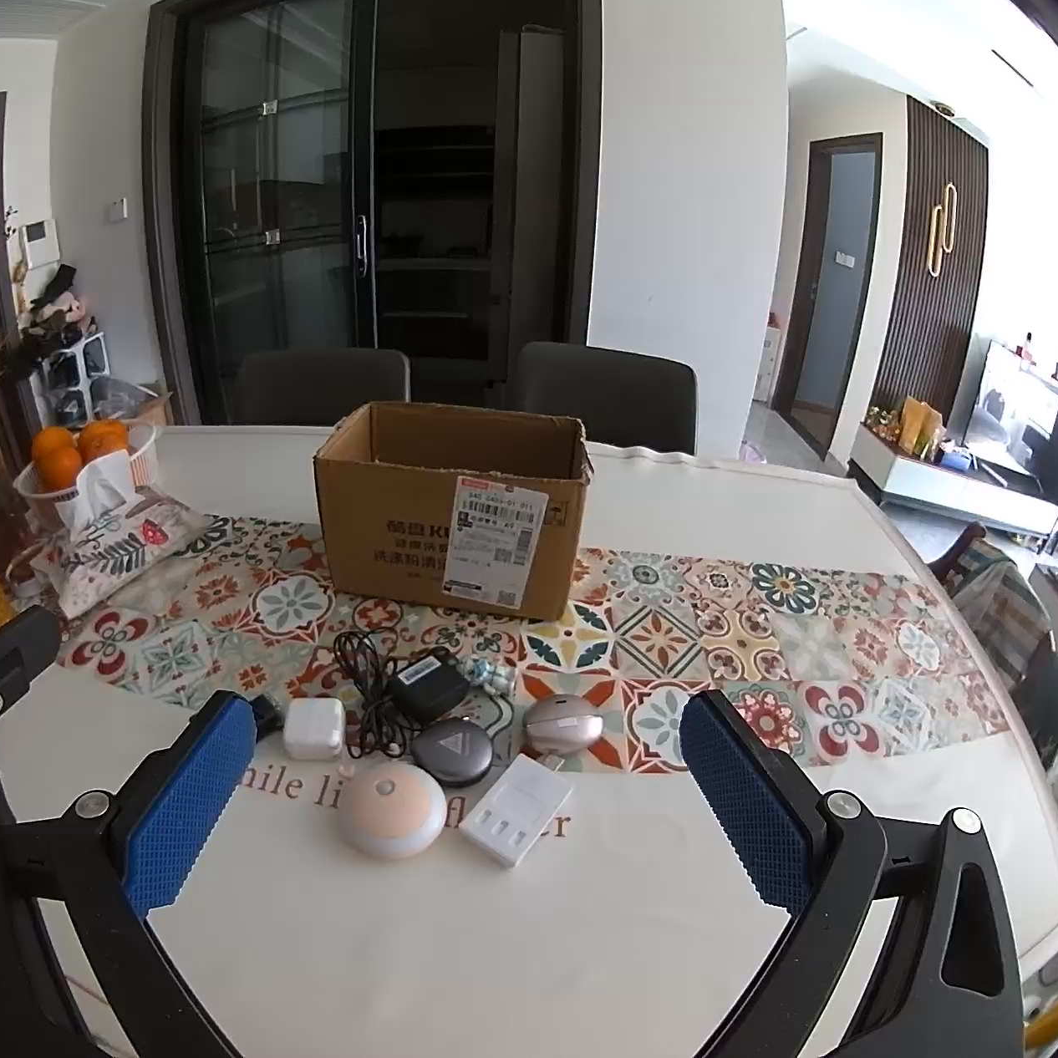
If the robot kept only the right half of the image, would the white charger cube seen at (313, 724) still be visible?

no

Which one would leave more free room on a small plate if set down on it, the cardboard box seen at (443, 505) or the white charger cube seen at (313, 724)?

the white charger cube

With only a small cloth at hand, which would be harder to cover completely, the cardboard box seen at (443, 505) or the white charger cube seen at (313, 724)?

the cardboard box

